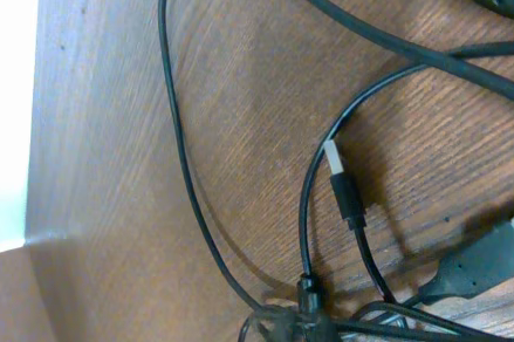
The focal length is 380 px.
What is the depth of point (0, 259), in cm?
78.6
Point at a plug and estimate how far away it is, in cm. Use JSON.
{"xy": [507, 252], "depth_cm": 10.2}
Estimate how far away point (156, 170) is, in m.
0.27
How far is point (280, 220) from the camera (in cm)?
18.1
